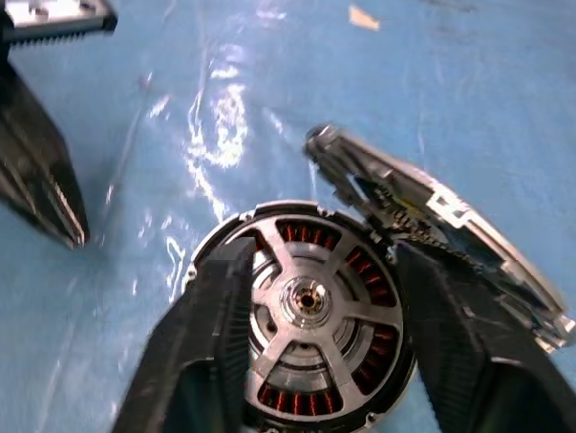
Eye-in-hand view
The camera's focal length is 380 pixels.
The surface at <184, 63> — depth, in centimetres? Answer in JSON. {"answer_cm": 23.9}
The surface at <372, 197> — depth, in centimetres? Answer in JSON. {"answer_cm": 10.1}
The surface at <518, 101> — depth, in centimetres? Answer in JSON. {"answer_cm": 28.2}
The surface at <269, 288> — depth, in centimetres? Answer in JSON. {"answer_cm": 11.9}
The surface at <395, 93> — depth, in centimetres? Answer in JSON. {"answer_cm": 26.1}
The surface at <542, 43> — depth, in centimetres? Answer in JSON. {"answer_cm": 33.2}
